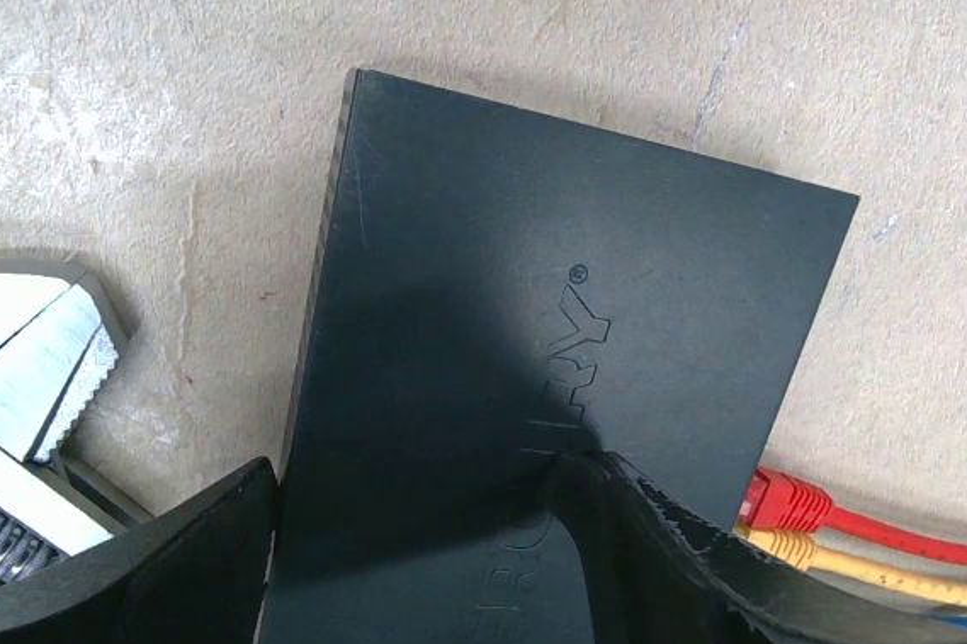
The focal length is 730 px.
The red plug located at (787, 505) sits 0.090 meters from the gripper's fingertips.
